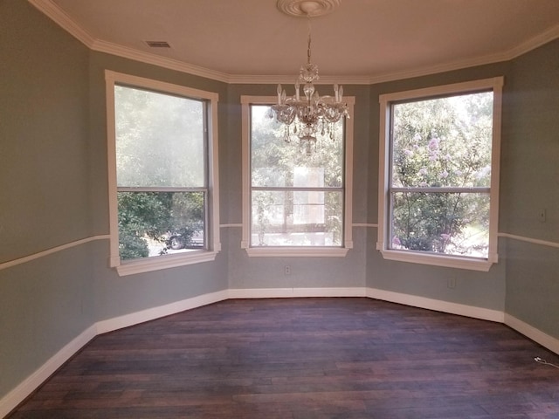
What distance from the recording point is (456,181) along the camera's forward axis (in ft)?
12.8

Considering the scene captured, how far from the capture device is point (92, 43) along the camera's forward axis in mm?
3199

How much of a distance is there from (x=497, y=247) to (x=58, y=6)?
4411 millimetres

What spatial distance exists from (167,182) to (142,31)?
147 cm

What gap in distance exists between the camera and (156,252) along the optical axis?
3.86 metres

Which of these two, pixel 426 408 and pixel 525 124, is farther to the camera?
pixel 525 124

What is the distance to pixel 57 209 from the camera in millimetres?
2729

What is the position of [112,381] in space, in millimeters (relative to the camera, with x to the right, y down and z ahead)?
(-1208, 1246, 2557)

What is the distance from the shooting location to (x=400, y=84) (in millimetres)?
4156

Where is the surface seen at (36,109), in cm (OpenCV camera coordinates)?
(-171, -70, 249)

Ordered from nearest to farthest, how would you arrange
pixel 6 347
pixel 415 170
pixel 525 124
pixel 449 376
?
1. pixel 6 347
2. pixel 449 376
3. pixel 525 124
4. pixel 415 170

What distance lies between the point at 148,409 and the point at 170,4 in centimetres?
276

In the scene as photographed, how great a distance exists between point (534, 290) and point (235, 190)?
3227 millimetres

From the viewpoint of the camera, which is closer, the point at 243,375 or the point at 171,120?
the point at 243,375

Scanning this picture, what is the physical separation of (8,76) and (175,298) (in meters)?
2.58

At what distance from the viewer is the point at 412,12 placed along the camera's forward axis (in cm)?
265

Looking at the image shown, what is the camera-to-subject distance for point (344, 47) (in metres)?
3.34

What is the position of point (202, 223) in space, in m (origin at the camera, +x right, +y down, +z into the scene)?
(-0.92, 0.17, 4.20)

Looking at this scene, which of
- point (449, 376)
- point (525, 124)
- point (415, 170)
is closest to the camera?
point (449, 376)

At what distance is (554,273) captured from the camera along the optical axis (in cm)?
302

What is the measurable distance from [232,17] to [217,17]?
0.38ft

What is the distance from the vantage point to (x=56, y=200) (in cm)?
271

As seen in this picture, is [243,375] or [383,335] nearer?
[243,375]
